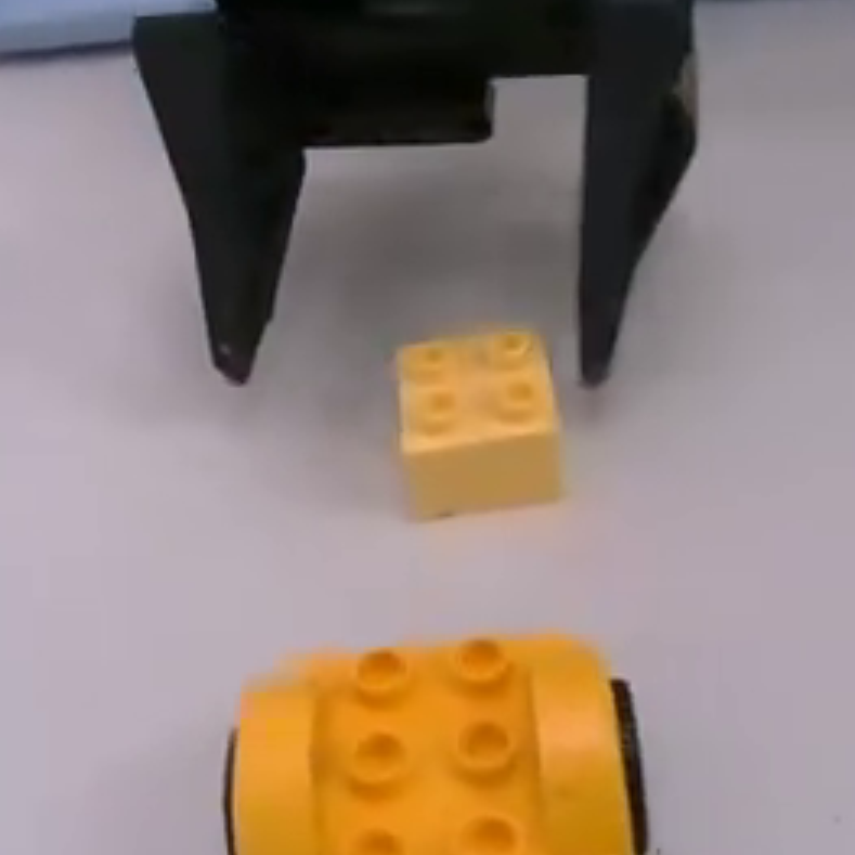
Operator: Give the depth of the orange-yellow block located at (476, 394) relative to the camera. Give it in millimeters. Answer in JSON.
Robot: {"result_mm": 260}
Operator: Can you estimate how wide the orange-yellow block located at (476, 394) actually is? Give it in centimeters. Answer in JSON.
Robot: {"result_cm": 3.2}
